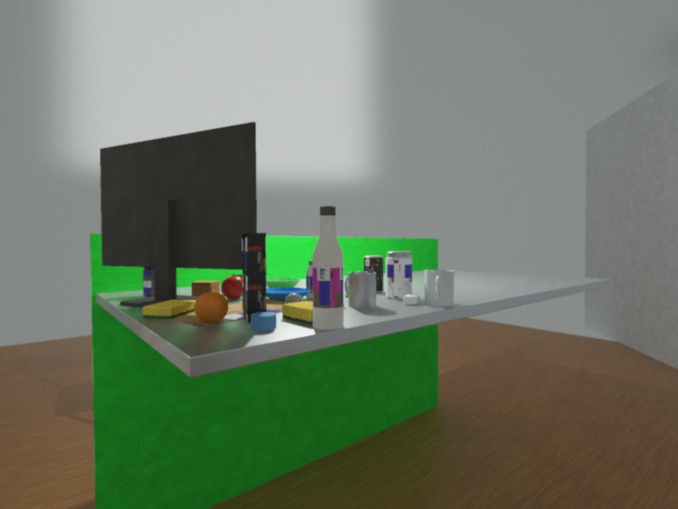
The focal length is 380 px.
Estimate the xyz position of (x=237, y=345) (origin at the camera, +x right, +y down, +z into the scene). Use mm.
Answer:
(-159, 143, 597)

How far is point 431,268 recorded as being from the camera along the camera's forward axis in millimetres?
2421

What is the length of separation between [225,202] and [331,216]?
1.180 feet

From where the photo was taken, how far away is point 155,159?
3.454 ft

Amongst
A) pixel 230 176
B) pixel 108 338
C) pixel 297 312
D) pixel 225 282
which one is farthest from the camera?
pixel 108 338

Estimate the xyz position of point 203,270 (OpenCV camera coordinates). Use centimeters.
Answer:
(-53.3, 6.2, 149.5)

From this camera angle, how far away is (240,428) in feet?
5.26

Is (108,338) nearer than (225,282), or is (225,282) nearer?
(225,282)

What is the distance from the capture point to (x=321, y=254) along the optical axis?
2.322ft

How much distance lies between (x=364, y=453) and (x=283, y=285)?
111.0 cm

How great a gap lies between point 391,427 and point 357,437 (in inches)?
10.17

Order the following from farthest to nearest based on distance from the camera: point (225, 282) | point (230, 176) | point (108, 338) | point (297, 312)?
point (108, 338)
point (225, 282)
point (230, 176)
point (297, 312)

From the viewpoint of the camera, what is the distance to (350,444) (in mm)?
2001

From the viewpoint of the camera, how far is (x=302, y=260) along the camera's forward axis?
1.79 m

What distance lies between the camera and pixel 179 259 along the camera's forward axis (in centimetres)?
102.3

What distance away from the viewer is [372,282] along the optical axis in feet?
3.13

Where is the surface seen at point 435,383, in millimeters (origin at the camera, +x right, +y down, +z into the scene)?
(624, 833, 2462)

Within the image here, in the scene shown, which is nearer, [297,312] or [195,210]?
[297,312]

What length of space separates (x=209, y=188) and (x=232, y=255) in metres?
0.19

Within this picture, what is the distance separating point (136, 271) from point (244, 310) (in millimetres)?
735

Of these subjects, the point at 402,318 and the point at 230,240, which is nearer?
the point at 402,318

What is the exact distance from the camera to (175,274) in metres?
1.02

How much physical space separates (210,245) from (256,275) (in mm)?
266
